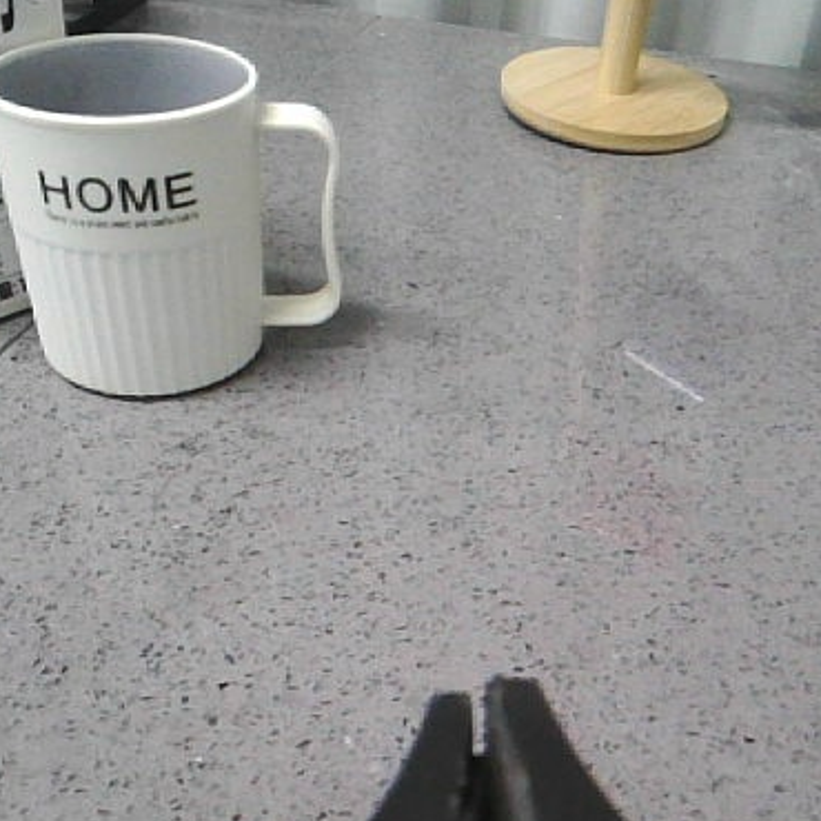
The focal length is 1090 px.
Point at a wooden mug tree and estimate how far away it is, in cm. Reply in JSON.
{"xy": [609, 96], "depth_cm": 59.7}
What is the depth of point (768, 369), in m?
0.407
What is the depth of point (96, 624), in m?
0.283
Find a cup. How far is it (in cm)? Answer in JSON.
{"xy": [125, 134], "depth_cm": 30.7}
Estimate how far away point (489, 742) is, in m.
0.100
